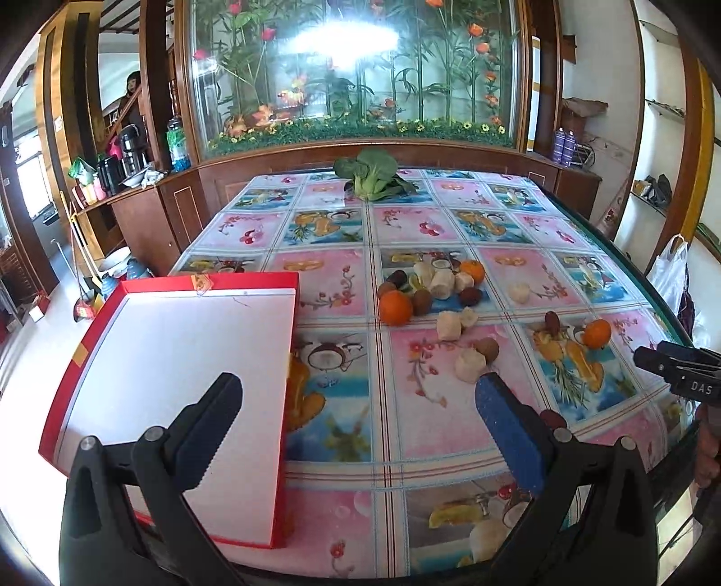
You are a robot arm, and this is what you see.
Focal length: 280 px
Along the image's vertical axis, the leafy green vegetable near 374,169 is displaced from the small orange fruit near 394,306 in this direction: up.
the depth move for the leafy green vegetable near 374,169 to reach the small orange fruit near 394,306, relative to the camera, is closer
